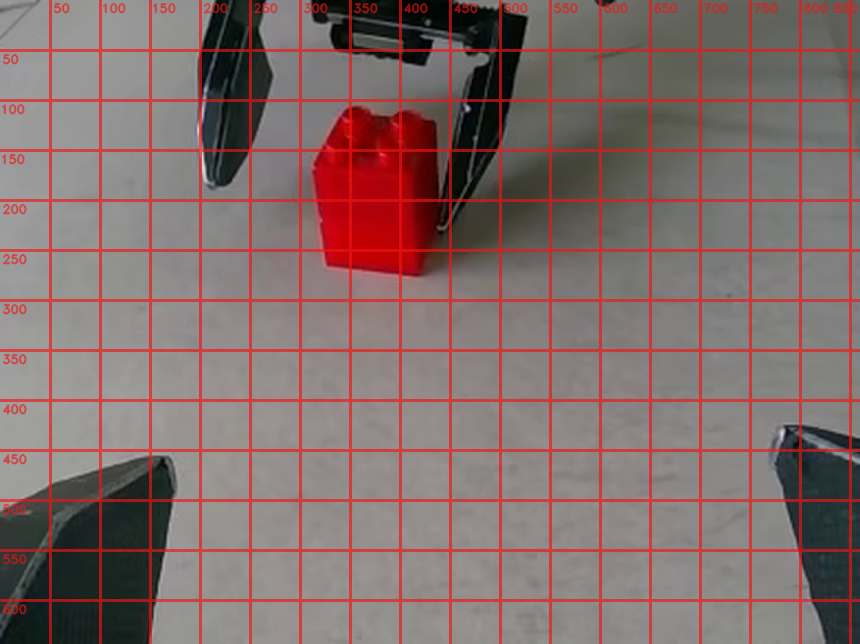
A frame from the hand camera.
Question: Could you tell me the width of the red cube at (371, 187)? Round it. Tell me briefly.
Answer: The red cube at (371, 187) measures 4 centimetres across.

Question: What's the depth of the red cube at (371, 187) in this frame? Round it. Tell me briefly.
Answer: Relative to the camera, the red cube at (371, 187) sits at a depth of 25 centimetres.

